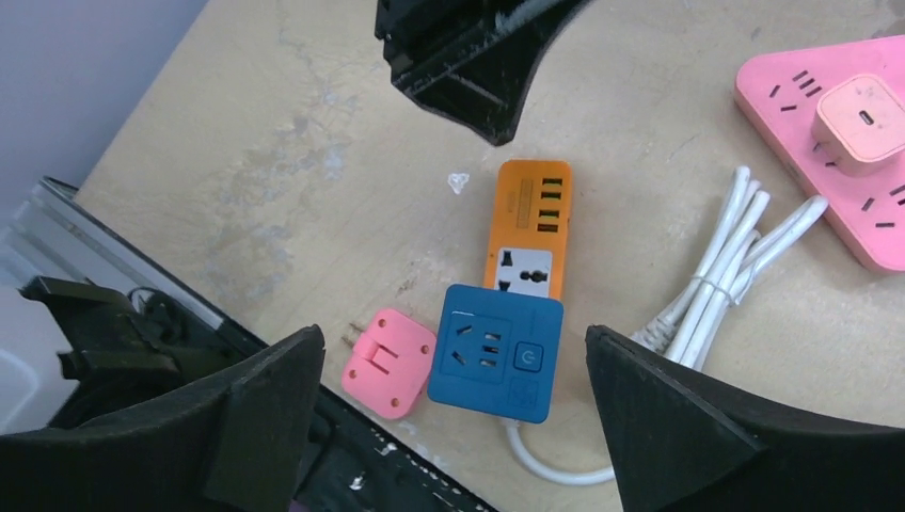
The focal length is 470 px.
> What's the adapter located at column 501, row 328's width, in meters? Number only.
0.057
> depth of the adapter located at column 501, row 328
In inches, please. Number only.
8.9
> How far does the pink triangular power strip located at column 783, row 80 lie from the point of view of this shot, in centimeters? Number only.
27.6
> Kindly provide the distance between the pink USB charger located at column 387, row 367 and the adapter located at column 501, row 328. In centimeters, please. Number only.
11.6
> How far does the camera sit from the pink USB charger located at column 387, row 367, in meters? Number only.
0.310
